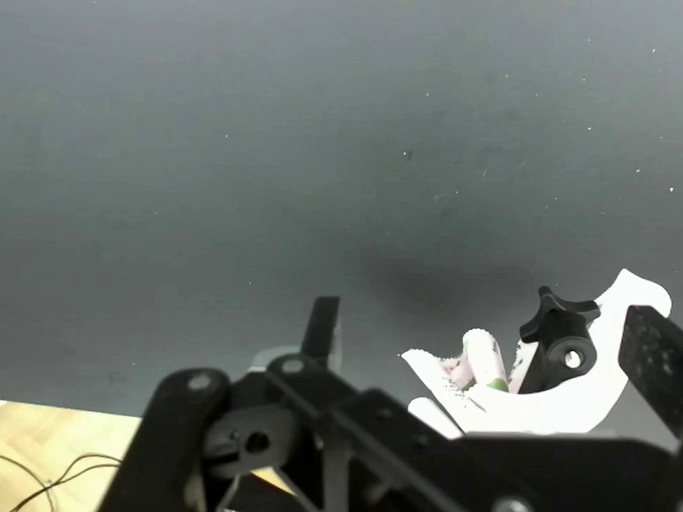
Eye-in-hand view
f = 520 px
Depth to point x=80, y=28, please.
Approx. 467 millimetres

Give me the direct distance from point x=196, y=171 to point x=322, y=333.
Approx. 402 millimetres

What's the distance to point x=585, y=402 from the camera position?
Approx. 259 millimetres

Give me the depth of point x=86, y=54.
Approx. 475 millimetres

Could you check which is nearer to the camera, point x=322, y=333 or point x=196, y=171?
Point x=322, y=333

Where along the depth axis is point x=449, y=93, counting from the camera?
Approx. 430 millimetres

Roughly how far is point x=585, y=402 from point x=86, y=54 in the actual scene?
Approx. 478 millimetres

